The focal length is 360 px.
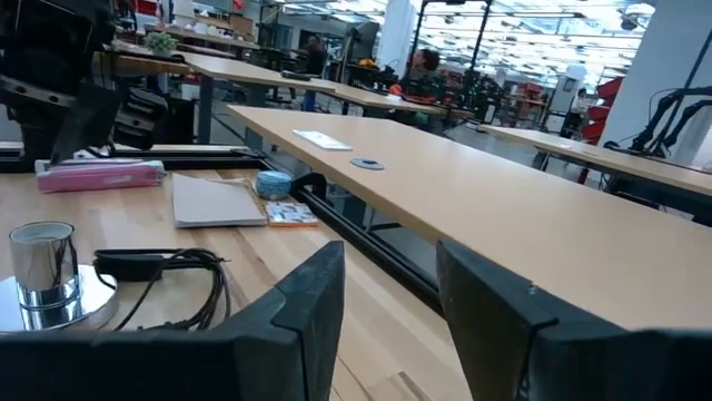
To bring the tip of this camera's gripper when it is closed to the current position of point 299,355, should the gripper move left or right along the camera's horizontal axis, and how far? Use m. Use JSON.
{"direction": "left", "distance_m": 0.019}

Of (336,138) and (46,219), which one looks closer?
(46,219)

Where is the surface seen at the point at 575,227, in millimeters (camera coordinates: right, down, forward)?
(409, 48, 663)

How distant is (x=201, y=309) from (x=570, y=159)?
2241mm

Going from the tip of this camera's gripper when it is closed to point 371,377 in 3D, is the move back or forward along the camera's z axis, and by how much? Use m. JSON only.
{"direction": "forward", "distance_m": 0.207}

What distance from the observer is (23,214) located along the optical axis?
442 millimetres

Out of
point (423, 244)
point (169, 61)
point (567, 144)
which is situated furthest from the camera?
point (567, 144)

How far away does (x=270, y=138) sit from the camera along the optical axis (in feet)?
2.990

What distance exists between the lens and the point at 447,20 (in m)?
4.487

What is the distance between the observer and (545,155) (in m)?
2.415

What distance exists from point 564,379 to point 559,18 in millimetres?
5588

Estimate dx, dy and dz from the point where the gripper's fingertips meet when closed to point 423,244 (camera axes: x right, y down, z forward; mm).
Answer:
(100, 51, 477)

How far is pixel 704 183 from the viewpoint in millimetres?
1811

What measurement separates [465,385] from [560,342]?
0.322m

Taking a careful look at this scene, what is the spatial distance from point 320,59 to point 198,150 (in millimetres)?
3091

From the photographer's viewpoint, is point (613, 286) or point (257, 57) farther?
point (257, 57)

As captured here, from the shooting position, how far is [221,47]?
3.531 meters

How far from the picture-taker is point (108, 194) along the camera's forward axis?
1.747 feet

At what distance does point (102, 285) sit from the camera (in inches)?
13.29

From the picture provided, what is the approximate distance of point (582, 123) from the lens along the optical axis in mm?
4311

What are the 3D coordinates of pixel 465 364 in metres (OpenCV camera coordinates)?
(0.026, 0.039, 0.085)

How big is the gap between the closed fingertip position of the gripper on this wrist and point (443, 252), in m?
0.018

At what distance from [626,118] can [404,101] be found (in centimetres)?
281.9

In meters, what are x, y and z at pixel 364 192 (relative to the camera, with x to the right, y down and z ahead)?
(0.017, -0.017, 0.646)

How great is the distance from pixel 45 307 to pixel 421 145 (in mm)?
996

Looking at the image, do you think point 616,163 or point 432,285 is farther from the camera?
point 616,163

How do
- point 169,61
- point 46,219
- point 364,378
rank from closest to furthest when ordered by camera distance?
point 364,378, point 46,219, point 169,61
